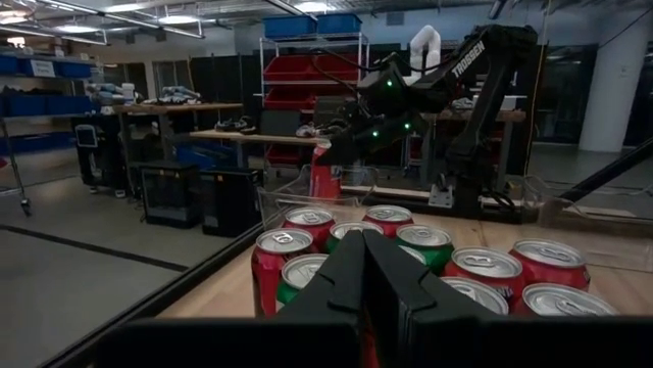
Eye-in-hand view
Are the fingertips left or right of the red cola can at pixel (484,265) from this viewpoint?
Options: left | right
left
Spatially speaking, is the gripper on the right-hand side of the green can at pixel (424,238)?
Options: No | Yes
No
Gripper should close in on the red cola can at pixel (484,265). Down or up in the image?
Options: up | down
down
